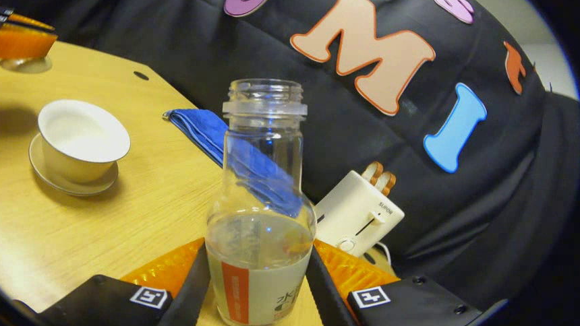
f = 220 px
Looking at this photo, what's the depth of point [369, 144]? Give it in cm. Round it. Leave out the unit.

56

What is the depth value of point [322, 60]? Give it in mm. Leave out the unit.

525

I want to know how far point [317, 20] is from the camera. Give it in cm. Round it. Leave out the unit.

50

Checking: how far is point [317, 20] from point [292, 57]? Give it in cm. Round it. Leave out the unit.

16

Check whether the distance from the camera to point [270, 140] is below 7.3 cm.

no

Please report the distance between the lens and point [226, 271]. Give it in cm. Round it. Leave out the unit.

10

